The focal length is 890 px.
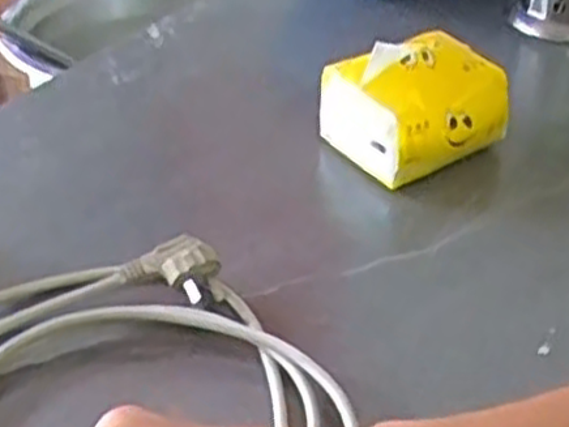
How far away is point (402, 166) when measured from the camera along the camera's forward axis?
24.13 inches

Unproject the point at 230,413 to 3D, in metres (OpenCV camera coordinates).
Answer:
(-0.028, 0.105, 0.470)

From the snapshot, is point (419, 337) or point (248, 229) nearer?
point (419, 337)

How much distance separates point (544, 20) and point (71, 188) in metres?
0.464

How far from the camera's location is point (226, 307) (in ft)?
1.727

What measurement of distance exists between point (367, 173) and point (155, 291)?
0.631 feet

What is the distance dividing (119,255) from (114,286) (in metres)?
0.059

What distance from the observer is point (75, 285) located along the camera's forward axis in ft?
1.749

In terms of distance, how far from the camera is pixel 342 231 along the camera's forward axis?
23.87 inches

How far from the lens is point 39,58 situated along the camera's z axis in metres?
1.044

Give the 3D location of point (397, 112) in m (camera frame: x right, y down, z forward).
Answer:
(0.076, -0.067, 0.595)

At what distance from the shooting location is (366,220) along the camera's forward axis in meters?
0.618

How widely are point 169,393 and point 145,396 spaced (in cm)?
1.2

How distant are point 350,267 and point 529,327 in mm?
118

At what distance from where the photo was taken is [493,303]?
0.541 metres

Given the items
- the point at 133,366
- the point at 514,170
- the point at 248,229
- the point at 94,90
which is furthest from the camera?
the point at 94,90

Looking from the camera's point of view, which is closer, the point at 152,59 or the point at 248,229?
the point at 248,229

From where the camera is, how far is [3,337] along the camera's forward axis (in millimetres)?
500

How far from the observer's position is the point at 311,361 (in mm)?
472

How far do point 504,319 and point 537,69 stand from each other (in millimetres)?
373

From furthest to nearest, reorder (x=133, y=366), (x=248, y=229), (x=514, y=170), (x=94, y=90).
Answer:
(x=94, y=90)
(x=514, y=170)
(x=248, y=229)
(x=133, y=366)

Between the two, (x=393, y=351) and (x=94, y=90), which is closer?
(x=393, y=351)

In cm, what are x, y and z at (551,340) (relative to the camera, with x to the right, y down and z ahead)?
(15.6, 7.4, 51.0)
